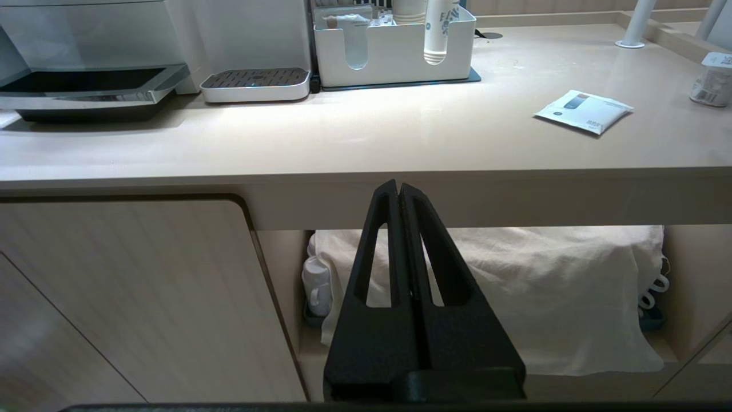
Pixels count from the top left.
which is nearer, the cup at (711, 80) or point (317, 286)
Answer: the cup at (711, 80)
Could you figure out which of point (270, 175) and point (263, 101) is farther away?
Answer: point (263, 101)
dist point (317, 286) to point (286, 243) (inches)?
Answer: 5.2 in
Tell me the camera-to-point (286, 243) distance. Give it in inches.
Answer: 27.8 in
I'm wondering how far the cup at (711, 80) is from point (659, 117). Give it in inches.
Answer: 3.9 in
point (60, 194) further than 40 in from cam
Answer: no
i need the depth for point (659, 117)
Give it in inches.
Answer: 21.8 in
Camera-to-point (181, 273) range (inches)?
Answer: 23.5 in
